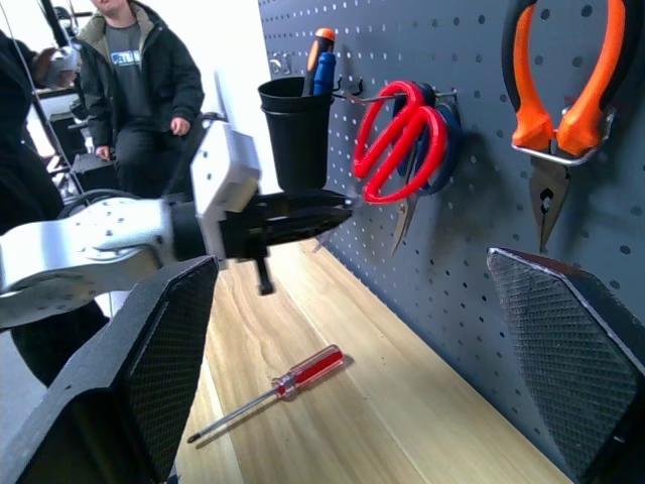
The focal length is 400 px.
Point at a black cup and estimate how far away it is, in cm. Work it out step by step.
Location: (296, 118)
Edges: (271, 139), (328, 127)
Size in the image = sqrt((328 - 271)^2 + (139 - 127)^2) = 58 px
Real size: about 6.7 cm
Depth = focal length * real size / size in the image = 400 * 6.7 / 58 = 46.2 cm
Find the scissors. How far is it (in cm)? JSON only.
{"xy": [417, 116], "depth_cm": 28.2}
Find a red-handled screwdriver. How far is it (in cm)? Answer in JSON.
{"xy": [326, 360], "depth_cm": 45.6}
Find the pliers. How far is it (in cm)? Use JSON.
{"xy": [576, 135], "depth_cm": 20.5}
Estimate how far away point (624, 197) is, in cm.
21.6
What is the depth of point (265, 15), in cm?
63.3
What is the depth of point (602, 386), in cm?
6.4
